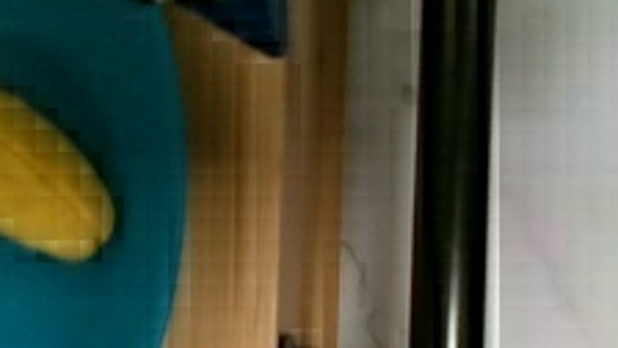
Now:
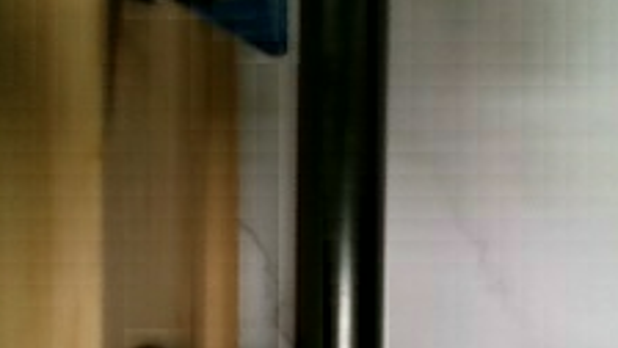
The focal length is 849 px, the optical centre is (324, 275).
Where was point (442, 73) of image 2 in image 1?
[520, 121]
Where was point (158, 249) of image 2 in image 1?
[295, 256]
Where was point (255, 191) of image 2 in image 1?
[353, 218]
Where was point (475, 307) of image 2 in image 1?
[546, 325]
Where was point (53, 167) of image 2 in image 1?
[246, 178]
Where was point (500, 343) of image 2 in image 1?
out of view
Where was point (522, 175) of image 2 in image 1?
[589, 210]
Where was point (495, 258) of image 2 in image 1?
[564, 282]
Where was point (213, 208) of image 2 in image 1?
[322, 230]
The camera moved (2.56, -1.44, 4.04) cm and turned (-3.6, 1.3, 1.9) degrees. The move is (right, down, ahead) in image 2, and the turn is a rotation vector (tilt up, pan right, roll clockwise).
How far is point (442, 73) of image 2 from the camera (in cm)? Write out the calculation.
Match in image 1: (520, 121)
Lens distortion: small
Corrected for the turn = (520, 121) rotated by (3.6, -1.3, -1.9) degrees = (496, 60)
Parallax in x = 496 - 442 = 54 px
Pixels from centre = 496 - 324 = 172 px
Depth = (focal length · move right - pixels from centre · move ahead) / parallax = (849 · 2.56 - 172 · 4.04) / 54 = (2173.44 - 694.88) / 54 = 1478.56 / 54 = 27.4 cm
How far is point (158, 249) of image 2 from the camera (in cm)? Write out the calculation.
Match in image 1: (295, 256)
Lens distortion: small
Corrected for the turn = (295, 256) rotated by (3.6, -1.3, -1.9) degrees = (274, 204)
Parallax in x = 274 - 158 = 116 px
Pixels from centre = 274 - 324 = -50 px
Depth = (focal length · move right - pixels from centre · move ahead) / parallax = (849 · 2.56 - (-50) · 4.04) / 116 = (2173.44 - (-202)) / 116 = 2375.44 / 116 = 20.5 cm
